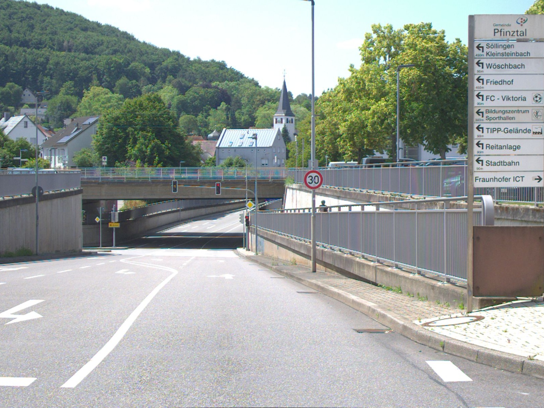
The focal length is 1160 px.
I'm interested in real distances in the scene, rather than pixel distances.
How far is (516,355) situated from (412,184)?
32.4m

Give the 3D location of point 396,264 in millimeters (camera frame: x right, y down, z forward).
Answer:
(2615, 1270, 24557)

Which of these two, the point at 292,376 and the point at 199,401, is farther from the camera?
the point at 292,376

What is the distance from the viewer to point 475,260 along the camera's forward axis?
16.3 metres

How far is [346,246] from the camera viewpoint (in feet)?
107

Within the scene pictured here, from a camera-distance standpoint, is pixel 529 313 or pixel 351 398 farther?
pixel 529 313

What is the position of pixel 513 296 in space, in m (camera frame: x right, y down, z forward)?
(3.03, 1.15, 14.60)

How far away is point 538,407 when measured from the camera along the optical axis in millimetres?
8872

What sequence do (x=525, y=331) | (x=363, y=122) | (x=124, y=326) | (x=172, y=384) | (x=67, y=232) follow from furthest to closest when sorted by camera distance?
(x=67, y=232) > (x=363, y=122) > (x=124, y=326) > (x=525, y=331) > (x=172, y=384)

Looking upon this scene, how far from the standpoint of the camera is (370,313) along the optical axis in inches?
717

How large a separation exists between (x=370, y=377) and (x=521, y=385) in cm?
136

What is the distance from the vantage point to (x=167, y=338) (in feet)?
45.0

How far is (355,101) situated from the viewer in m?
64.3

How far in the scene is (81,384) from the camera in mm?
9943

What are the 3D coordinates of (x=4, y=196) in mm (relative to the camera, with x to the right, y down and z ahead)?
(-11408, -305, 49600)

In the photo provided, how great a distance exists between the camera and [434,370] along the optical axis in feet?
36.6

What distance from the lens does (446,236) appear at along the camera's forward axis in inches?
722

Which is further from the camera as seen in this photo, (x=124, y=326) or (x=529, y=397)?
(x=124, y=326)

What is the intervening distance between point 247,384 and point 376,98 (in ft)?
183

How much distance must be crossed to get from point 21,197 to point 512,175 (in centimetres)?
4217

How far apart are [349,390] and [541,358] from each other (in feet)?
6.80

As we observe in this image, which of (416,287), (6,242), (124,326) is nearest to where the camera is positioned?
(124,326)

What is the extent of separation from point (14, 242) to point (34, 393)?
43117mm
